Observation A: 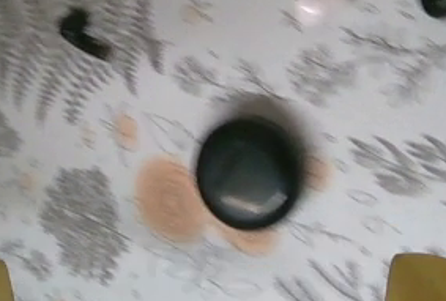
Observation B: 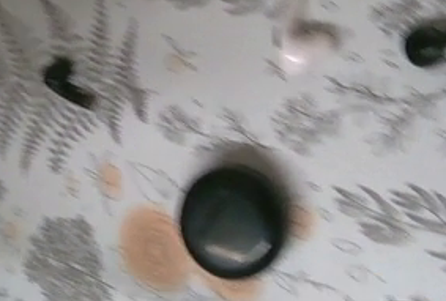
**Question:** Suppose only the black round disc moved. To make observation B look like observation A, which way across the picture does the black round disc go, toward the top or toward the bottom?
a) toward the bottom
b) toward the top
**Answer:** b) toward the top

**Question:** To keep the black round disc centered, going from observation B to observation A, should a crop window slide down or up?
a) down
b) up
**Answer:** b) up

